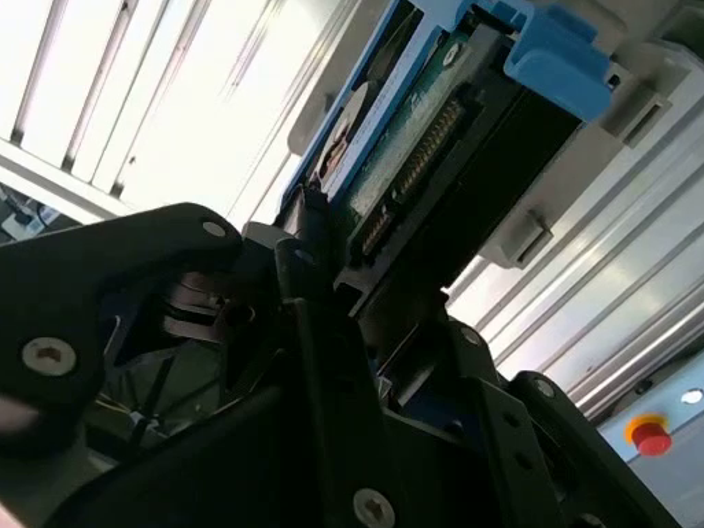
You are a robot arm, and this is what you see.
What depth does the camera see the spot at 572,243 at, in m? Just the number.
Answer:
0.444
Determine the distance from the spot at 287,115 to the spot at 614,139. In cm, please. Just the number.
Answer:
23.0
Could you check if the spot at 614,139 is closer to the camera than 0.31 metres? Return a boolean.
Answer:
false
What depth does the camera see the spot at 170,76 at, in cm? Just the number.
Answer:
37.4
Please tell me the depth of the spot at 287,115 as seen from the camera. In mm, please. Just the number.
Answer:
389
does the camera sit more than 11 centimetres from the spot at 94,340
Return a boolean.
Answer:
false
